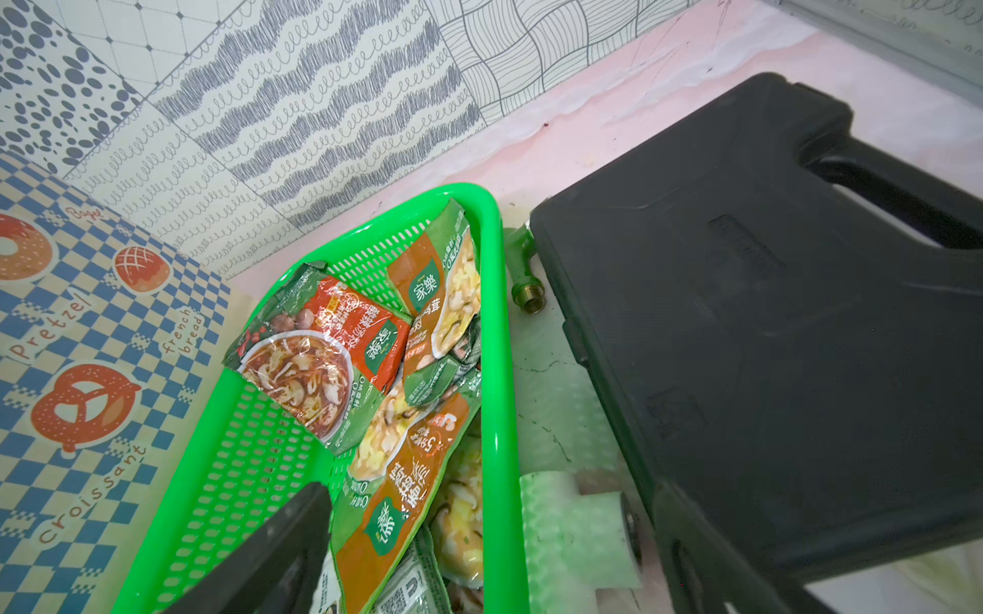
<question>Give the horizontal offset in the image from the fingertips to the green fitting at 520,244. Give it in cm. Format: JSON Positive means right.</question>
<answer>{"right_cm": 2.9}</answer>
<question>How far is the small green packet at 435,280 from the end of the gripper fingers, in cm? Format: JSON</question>
<answer>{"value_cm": 22.6}</answer>
<question>How far do I need to slide sideways to line up with the black case at 776,333, in cm? Format: JSON Count right as positive.</question>
<answer>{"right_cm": 12.4}</answer>
<question>I need to line up with the green basket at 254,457. How far sideways, in cm? Format: JSON Use signs: + is right.</question>
<answer>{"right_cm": -19.2}</answer>
<question>How far should the end effector advance along its axis to be level with the green basket, in cm? Format: JSON</question>
<answer>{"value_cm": 13.3}</answer>
